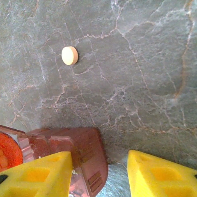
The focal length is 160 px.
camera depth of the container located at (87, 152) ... 3.7in.
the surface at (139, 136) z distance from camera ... 3.4in.
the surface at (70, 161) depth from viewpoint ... 3.4in.
